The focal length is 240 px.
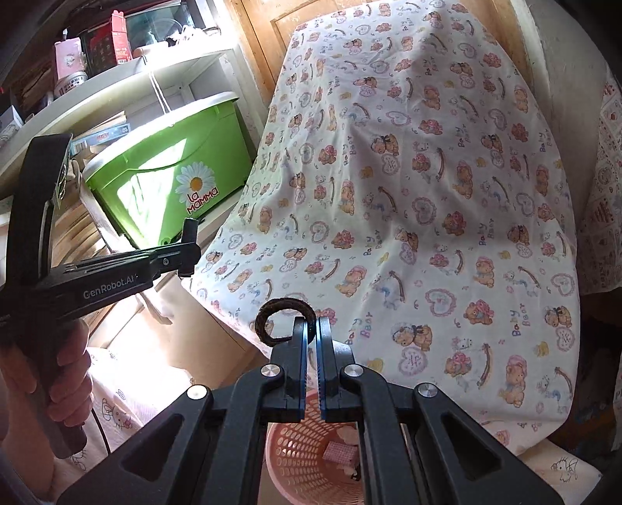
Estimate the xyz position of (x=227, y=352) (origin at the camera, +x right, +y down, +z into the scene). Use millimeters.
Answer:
(-240, 262, 626)

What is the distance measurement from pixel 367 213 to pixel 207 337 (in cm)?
50.5

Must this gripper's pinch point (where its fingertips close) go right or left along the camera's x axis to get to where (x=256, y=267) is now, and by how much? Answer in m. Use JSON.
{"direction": "left", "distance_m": 0.084}

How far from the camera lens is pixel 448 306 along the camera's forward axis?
20.7cm

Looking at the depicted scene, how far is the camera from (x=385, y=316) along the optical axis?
0.222m

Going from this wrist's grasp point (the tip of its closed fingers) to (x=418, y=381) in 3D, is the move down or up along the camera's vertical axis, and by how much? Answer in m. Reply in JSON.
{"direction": "down", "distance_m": 0.061}

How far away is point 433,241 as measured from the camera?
27.3 cm

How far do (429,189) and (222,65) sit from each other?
696 mm

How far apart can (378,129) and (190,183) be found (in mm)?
444

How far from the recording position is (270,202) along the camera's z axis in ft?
1.320

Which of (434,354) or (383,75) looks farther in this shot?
(383,75)

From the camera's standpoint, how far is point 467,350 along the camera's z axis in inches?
6.49

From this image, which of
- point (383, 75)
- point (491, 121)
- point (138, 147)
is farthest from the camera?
point (138, 147)

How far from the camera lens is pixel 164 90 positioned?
1.855ft

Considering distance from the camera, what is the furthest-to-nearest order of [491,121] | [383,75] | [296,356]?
1. [383,75]
2. [491,121]
3. [296,356]

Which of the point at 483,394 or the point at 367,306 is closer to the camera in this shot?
the point at 483,394

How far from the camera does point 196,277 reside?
387mm

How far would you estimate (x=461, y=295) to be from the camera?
209mm

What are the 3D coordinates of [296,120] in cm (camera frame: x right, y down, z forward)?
(-2.6, -26.3, 38.8)

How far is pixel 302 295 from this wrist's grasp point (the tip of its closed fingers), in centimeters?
15.4

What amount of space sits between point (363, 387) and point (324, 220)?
1.023ft

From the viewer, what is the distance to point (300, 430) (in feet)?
1.301

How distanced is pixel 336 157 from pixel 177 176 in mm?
375

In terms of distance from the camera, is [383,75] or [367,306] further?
[383,75]

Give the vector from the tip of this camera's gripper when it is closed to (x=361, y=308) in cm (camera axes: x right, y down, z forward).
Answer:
(5.0, 1.0, 10.4)

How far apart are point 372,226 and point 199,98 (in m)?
0.795

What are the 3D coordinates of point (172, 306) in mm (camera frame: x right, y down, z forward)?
(-314, 102, 472)
